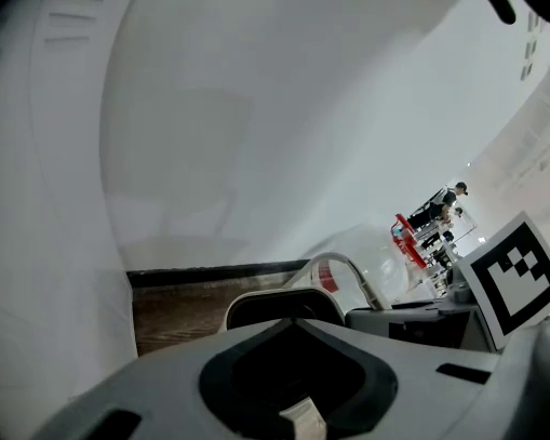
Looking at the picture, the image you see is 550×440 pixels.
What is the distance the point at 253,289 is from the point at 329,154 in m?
0.55

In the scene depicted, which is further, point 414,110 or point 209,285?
point 209,285

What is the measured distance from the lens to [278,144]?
250mm

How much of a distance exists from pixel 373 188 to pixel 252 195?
36.8 cm

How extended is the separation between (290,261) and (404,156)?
55.8 cm

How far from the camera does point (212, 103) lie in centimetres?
17.2

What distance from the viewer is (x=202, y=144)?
0.683 feet

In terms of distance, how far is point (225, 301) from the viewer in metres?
0.53

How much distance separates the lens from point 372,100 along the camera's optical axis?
0.22 m

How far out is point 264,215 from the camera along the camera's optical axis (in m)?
0.38

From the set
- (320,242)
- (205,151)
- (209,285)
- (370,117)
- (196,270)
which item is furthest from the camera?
(320,242)

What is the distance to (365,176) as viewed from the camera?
1.269ft

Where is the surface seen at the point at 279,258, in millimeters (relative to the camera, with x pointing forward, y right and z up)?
(619, 16, -151)

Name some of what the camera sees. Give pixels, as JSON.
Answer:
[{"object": "container", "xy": [270, 308]}]

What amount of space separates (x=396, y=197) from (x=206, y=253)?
0.70 meters

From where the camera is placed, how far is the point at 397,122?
0.27 metres

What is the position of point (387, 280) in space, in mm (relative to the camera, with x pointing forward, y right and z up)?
(399, 335, -175)

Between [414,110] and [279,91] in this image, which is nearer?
[279,91]
